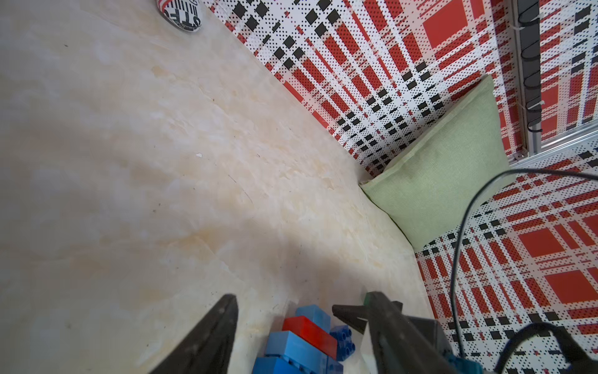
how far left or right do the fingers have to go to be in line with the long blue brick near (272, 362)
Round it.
Left 3 centimetres.
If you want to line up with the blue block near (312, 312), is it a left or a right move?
Right.
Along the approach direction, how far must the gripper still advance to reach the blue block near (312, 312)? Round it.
10 centimetres.
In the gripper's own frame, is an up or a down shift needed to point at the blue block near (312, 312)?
Down.
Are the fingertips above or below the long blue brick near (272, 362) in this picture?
Above.
